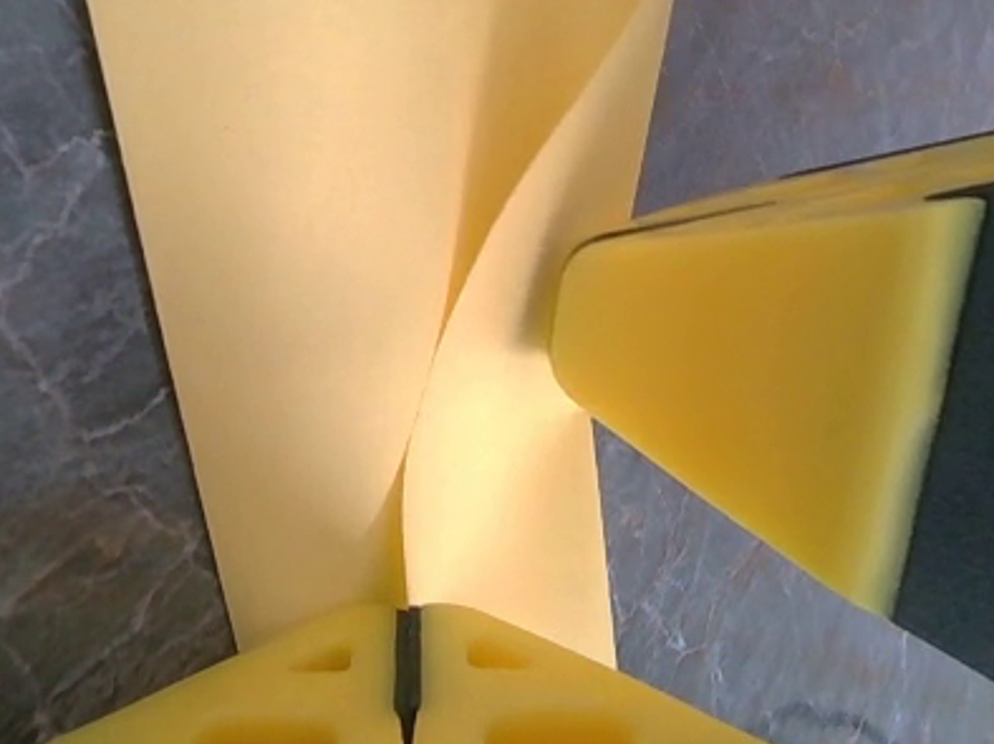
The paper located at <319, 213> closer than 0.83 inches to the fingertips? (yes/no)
no
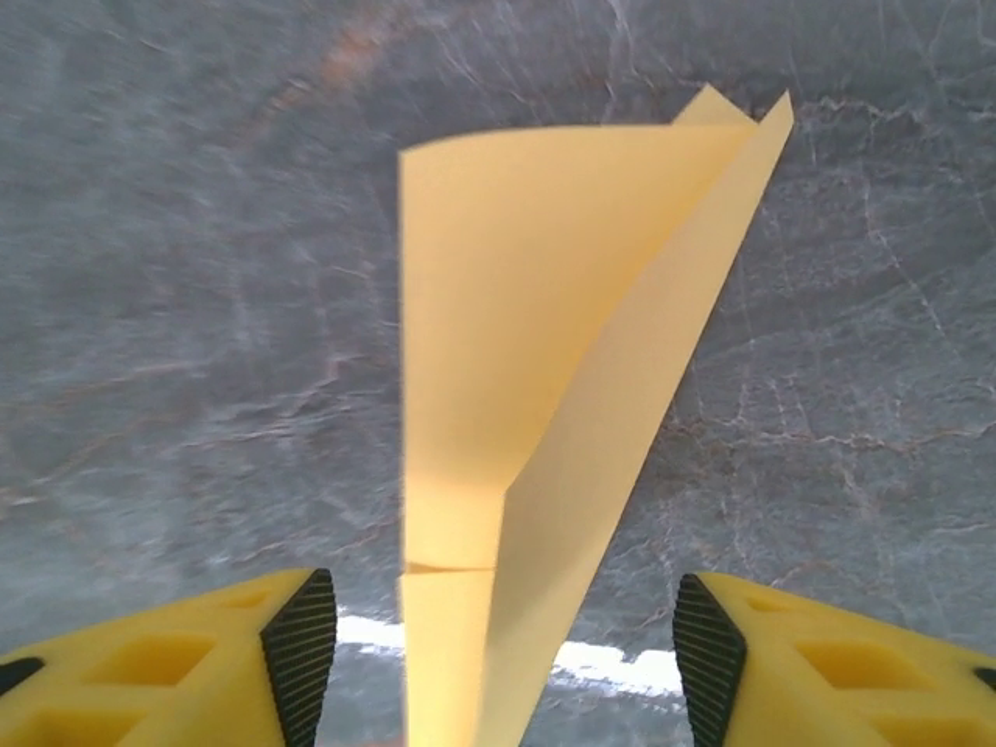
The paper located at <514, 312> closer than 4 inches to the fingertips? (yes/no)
yes
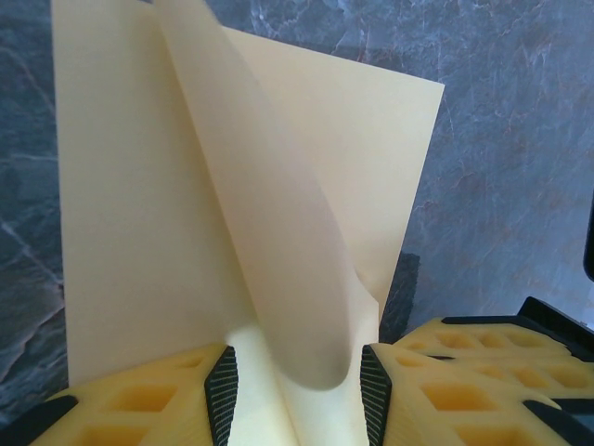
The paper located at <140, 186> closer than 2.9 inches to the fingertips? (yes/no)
yes
